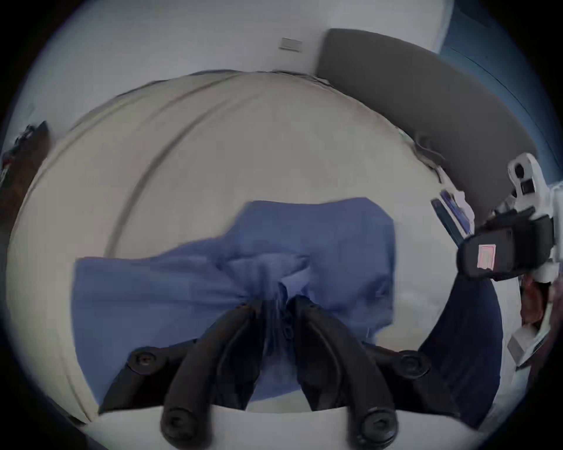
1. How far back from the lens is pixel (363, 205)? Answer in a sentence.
Its depth is about 215 mm.
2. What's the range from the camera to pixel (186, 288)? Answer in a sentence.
It's about 133 mm away.
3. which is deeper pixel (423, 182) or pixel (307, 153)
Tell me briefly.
pixel (423, 182)
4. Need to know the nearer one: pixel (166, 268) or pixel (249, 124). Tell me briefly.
Going with pixel (166, 268).
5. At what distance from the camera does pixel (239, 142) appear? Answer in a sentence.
It's roughly 245 mm from the lens.
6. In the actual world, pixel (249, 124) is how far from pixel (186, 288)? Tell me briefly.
roughly 304 mm
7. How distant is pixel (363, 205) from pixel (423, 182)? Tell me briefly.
Around 362 mm.
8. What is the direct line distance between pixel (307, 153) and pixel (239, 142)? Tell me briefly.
About 117 mm.
